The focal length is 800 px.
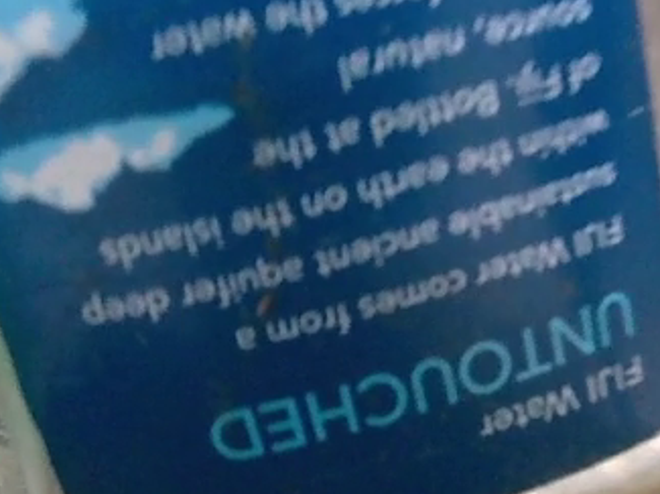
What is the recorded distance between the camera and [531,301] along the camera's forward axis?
52mm

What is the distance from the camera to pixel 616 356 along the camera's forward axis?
54 millimetres

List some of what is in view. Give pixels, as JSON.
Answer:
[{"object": "Fiji water bottle", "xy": [338, 139]}]

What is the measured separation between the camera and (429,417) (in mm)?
53

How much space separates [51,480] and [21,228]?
17 millimetres

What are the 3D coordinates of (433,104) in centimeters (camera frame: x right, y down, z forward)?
(0.6, -0.9, 4.9)

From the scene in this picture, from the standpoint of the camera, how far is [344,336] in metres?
0.05

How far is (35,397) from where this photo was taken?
0.05 m

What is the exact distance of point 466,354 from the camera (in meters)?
0.05

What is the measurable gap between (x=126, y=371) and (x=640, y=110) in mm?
37

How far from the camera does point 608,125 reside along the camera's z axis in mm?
51

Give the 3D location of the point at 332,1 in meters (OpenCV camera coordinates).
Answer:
(0.000, -0.014, 0.047)

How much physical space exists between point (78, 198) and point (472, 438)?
30 mm

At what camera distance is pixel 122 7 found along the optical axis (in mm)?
47
